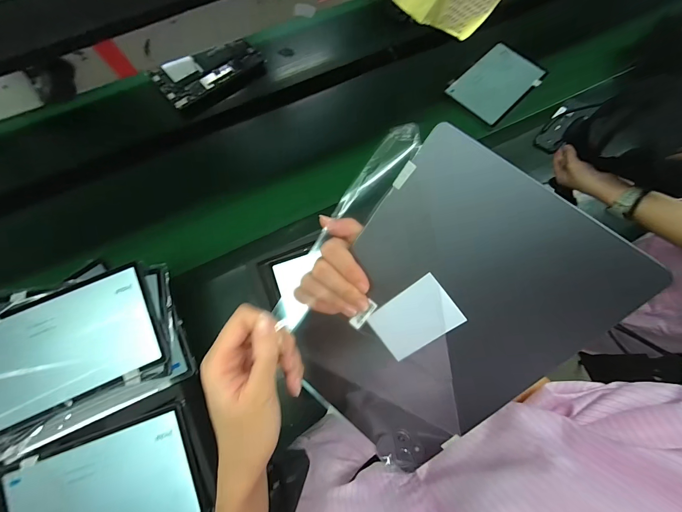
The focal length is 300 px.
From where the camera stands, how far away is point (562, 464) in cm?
18.6

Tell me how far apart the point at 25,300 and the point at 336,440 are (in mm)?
516

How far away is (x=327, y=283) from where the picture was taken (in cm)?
24.1

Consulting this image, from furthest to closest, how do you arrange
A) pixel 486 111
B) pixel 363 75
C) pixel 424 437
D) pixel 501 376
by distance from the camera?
1. pixel 363 75
2. pixel 486 111
3. pixel 424 437
4. pixel 501 376

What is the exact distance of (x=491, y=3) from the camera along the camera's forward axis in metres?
0.364

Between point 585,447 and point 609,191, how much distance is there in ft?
1.632

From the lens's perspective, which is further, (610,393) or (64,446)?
(64,446)

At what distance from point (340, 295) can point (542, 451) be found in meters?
0.170

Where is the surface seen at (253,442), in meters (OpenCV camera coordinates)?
(-0.060, 0.126, 0.206)

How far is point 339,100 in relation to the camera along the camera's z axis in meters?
0.963

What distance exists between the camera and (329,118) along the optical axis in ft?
3.273

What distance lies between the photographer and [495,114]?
2.556ft

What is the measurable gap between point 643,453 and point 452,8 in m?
0.434

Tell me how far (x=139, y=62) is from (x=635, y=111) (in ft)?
2.111

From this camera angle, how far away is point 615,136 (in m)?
0.479

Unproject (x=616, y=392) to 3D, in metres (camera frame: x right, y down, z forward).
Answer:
(0.224, 0.110, 0.246)

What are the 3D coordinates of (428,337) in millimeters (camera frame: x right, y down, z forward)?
(69, 64, 239)

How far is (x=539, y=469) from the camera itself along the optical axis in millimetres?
191

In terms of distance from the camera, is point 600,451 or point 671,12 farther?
point 671,12

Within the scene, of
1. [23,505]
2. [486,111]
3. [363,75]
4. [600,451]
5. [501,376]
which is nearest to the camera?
[600,451]

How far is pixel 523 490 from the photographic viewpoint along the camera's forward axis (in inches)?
7.37

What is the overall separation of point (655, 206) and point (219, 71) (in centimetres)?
95.6

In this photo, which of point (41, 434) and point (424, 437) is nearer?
point (424, 437)
